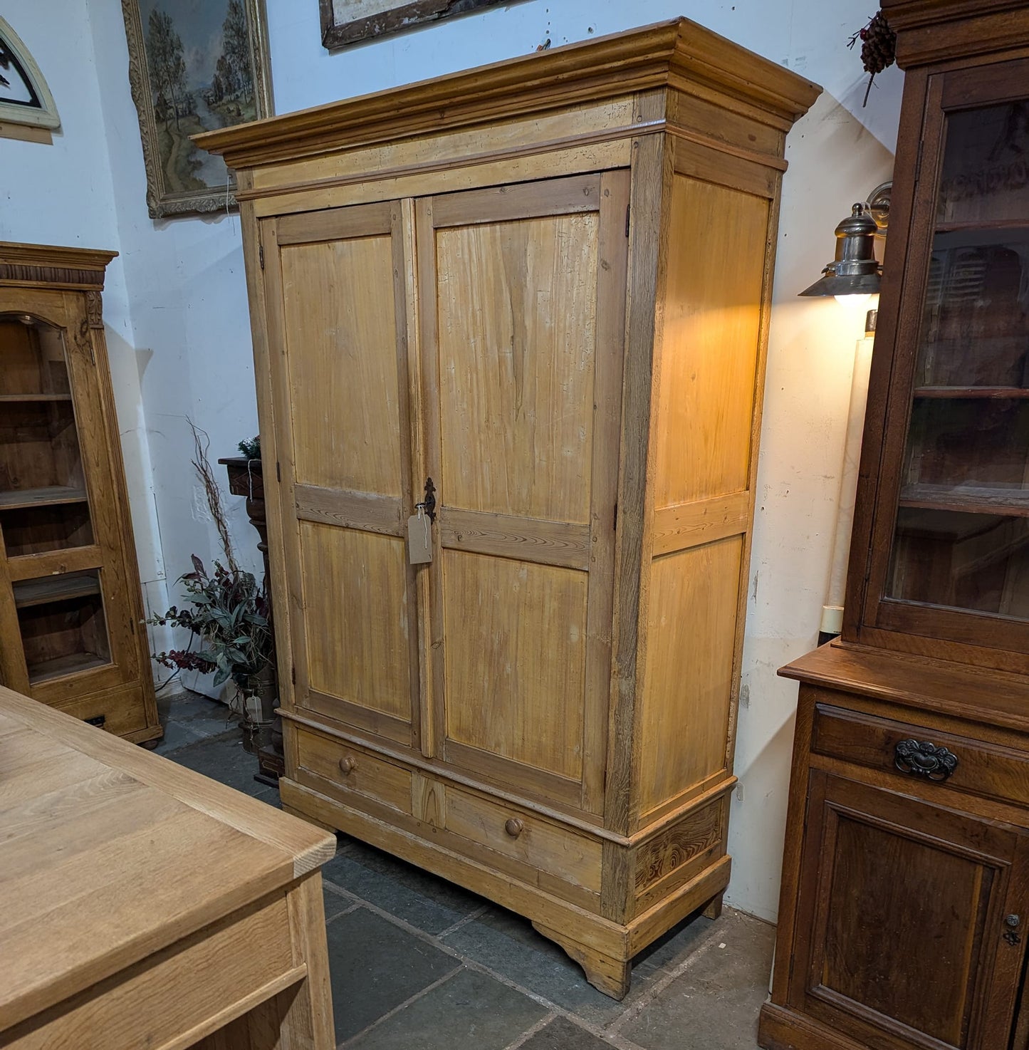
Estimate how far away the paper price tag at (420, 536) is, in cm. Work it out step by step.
Edges: (419, 508), (422, 564)
Physical size ≈ 14.4 cm
Size in the image = sqrt((422 - 419)^2 + (564 - 508)^2) = 56 px
Focal length ≈ 790 px
Distance from the camera = focal length * physical size / size in the image = 790 * 14.4 / 56 = 203.1 cm
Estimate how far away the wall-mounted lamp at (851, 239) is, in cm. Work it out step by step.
Edges: (890, 182), (826, 297)
Physical size ≈ 27.6 cm
Size in the image = sqrt((890 - 826)^2 + (297 - 182)^2) = 132 px
Distance from the camera = focal length * physical size / size in the image = 790 * 27.6 / 132 = 165.2 cm
